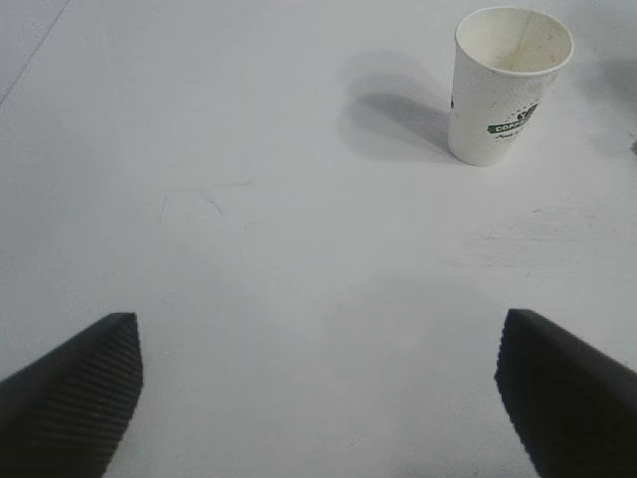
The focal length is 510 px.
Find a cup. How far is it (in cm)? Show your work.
Position in the image: (507, 84)
Edges: (455, 54), (535, 108)
Apparent size = sqrt((535 - 455)^2 + (108 - 54)^2) = 97 px
Physical size ≈ 7.2 cm
Distance = focal length * physical size / apparent size = 510 * 7.2 / 97 = 37.9 cm
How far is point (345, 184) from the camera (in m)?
0.432
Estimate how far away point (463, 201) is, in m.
0.421
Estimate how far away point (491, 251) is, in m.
0.395
